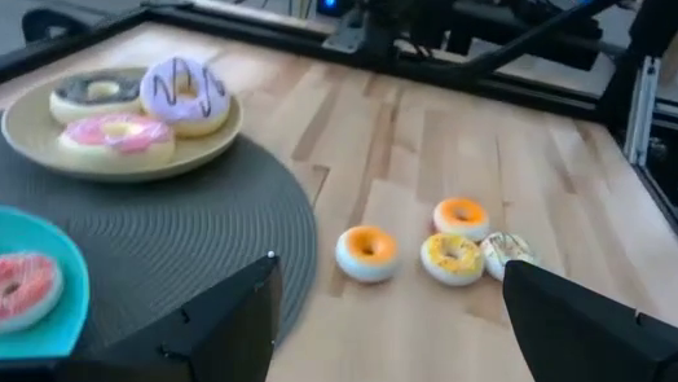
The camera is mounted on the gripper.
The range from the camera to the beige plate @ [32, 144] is 366 millimetres.
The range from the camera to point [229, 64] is 591 millimetres.
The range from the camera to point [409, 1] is 582 millimetres.
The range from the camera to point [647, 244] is 390 millimetres.
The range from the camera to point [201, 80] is 425 millimetres.
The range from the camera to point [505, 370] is 261 millimetres.
